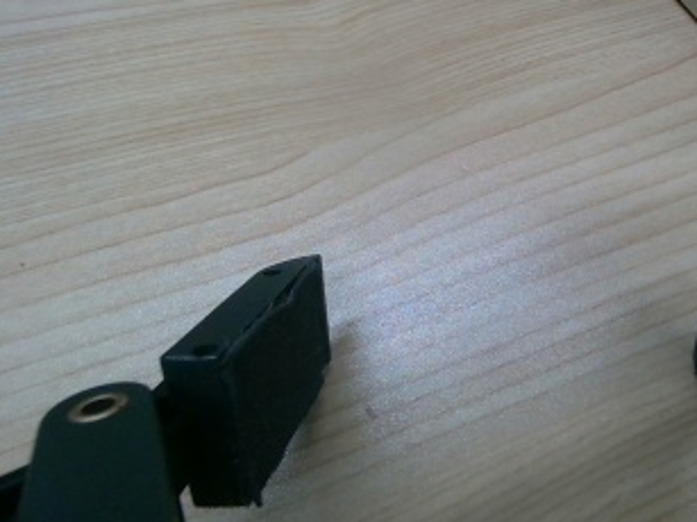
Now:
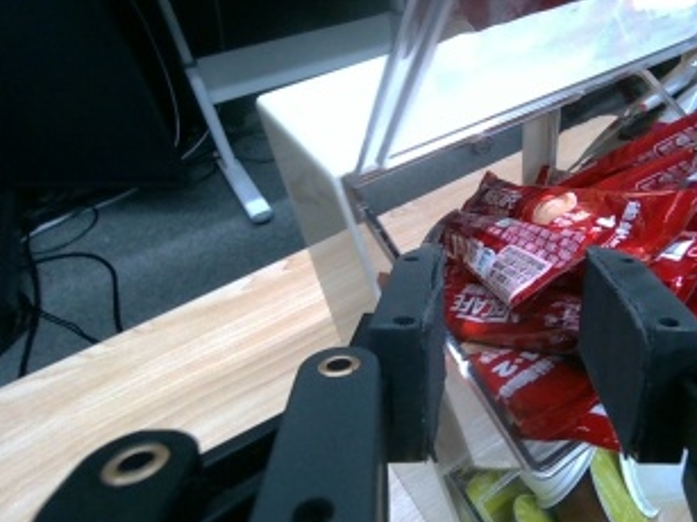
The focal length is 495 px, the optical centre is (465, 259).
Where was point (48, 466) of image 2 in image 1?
out of view
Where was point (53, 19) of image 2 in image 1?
out of view
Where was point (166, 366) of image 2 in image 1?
out of view
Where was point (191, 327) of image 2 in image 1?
out of view
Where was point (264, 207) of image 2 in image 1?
out of view
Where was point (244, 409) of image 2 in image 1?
out of view
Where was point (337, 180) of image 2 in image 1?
out of view
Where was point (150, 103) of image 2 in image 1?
out of view
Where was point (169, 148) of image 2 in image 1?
out of view
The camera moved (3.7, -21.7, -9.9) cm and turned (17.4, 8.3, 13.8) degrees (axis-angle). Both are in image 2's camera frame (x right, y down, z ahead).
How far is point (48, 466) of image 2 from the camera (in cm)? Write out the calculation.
In image 1: out of view, so can't triangulate
Estimated depth ≈ 33.2 cm
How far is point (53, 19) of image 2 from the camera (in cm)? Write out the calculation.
In image 1: out of view, so can't triangulate
Estimated depth ≈ 118.9 cm
